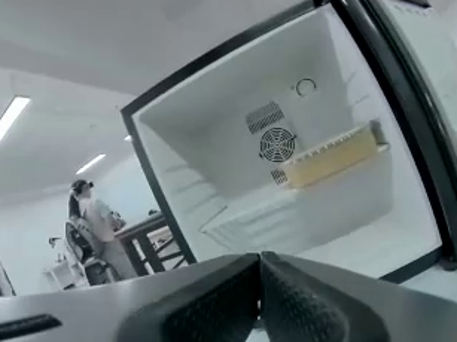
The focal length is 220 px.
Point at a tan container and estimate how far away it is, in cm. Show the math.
Pixel: (334, 155)
Opposite edges: (287, 179), (375, 137)
Size in pixels = √((375 − 287)² + (179 − 137)²) = 98 px
True size ≈ 14.8 cm
Distance from the camera = focal length × true size / size in pixels = 220 × 14.8 / 98 = 33.2 cm
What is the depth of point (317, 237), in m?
0.479
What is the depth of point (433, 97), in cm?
24.4
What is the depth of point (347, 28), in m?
0.291
